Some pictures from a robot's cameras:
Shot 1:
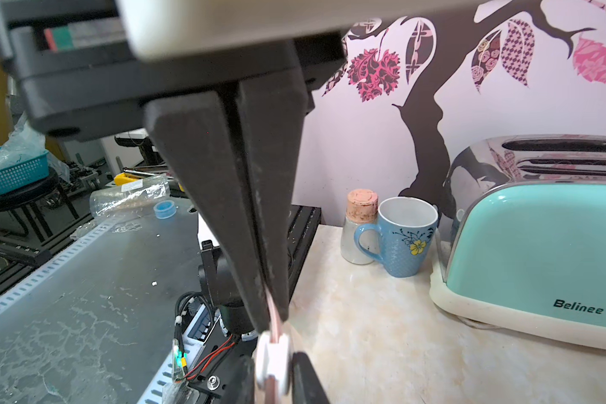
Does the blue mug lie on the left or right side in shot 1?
right
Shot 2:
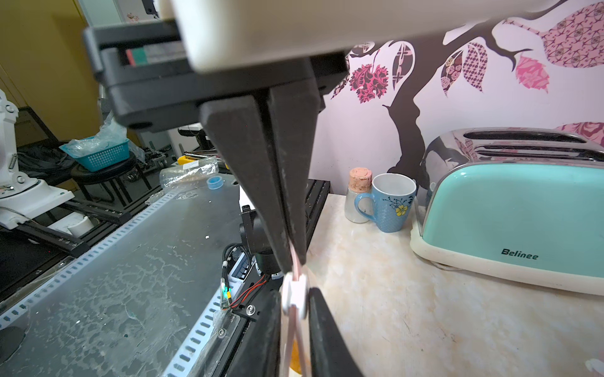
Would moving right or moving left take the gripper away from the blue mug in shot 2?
left
